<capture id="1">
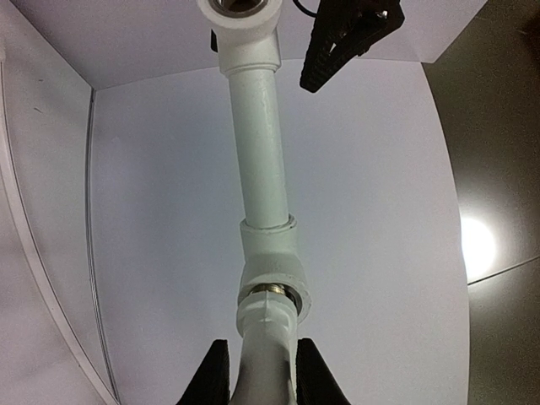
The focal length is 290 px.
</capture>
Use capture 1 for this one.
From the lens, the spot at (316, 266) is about 61.8 centimeters away.
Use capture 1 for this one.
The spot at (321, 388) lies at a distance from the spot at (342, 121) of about 67.6 centimeters.
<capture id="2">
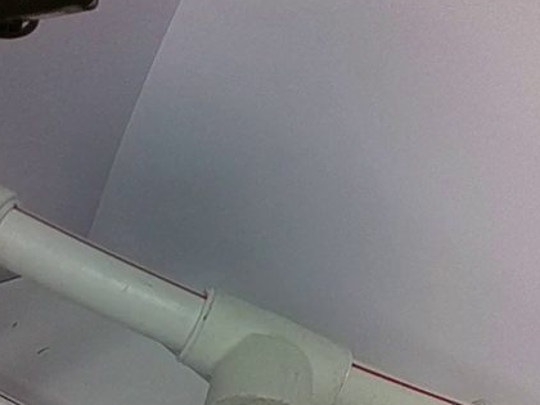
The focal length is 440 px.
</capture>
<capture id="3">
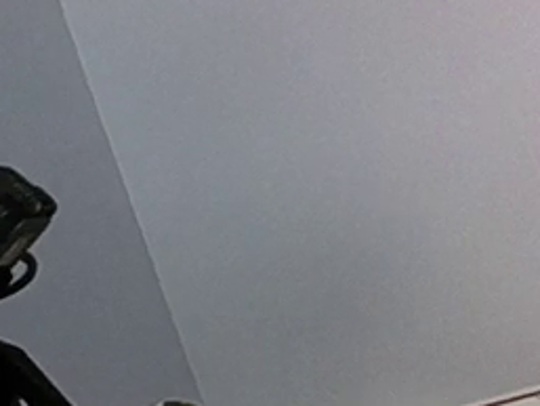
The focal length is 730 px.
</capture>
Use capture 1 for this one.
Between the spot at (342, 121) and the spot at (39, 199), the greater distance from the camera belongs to the spot at (342, 121).
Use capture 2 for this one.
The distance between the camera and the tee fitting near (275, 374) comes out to 13.7 centimeters.
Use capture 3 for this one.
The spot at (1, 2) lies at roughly 75.2 centimeters from the camera.
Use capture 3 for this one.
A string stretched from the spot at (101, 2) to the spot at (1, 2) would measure 11.5 centimeters.
